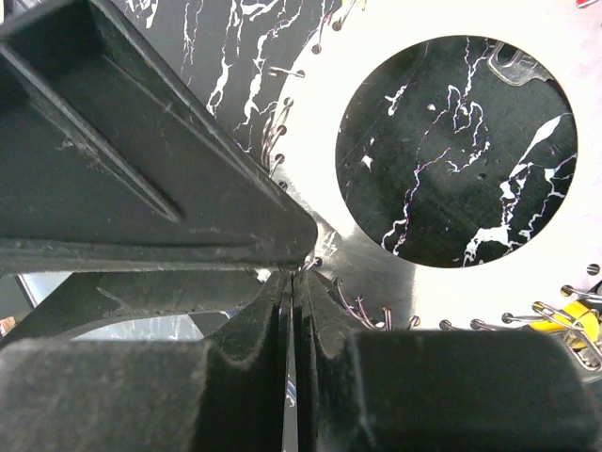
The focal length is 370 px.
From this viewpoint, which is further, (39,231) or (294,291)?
(294,291)

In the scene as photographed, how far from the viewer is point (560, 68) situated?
14.1 cm

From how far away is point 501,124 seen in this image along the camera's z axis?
157mm

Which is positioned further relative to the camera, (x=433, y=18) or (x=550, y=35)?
(x=433, y=18)

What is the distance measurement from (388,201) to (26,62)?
6.35 inches

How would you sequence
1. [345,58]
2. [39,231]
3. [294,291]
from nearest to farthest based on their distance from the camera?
[39,231] < [294,291] < [345,58]

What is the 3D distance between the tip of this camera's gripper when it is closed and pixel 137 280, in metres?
0.07

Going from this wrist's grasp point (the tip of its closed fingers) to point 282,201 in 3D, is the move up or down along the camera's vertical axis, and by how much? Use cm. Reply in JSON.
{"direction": "up", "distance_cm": 2.4}

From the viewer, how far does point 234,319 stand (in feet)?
0.30

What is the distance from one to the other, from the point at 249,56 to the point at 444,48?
0.422ft

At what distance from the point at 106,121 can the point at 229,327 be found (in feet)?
0.19

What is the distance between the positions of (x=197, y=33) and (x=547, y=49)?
228mm

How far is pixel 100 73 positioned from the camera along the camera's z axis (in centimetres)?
9.2

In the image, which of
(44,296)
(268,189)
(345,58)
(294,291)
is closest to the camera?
(268,189)

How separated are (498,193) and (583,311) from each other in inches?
2.30

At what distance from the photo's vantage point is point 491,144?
16.1 cm

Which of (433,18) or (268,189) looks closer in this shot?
(268,189)

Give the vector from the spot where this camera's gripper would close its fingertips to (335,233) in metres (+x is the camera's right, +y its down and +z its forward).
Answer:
(0.028, -0.015, 0.073)

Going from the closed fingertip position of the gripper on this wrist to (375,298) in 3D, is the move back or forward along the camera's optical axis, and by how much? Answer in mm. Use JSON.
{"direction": "forward", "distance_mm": 65}

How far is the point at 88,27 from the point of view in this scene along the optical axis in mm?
87

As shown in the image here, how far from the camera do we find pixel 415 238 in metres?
0.19

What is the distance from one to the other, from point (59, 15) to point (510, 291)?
0.19 m

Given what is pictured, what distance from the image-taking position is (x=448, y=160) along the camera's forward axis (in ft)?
0.57

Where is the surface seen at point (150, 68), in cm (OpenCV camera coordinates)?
(-3.6, -3.9, 8.9)

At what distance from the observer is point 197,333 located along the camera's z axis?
0.36 metres

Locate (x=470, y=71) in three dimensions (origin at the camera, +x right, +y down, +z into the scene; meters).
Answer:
(0.074, -0.069, 0.161)

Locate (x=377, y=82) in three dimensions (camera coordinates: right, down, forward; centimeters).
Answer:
(3.9, -7.5, 18.9)
